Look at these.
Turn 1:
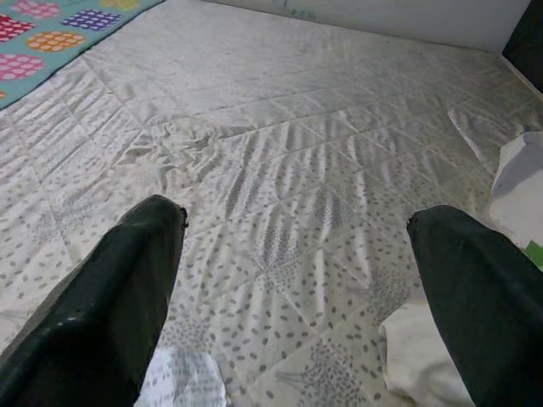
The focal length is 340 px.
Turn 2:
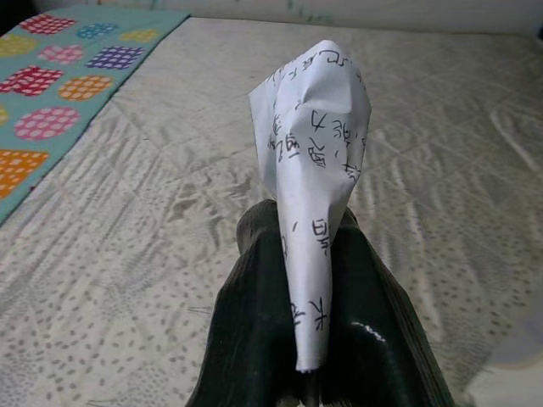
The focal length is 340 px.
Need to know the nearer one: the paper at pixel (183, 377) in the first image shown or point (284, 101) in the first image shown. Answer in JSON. {"value": "paper at pixel (183, 377) in the first image shown"}
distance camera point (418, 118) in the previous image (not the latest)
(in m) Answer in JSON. {"value_m": 0.822}
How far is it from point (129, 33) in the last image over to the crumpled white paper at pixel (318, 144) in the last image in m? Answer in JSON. {"value_m": 1.248}
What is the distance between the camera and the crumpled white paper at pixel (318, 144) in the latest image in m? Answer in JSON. {"value_m": 0.068}
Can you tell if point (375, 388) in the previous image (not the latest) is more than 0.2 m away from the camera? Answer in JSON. {"value": true}
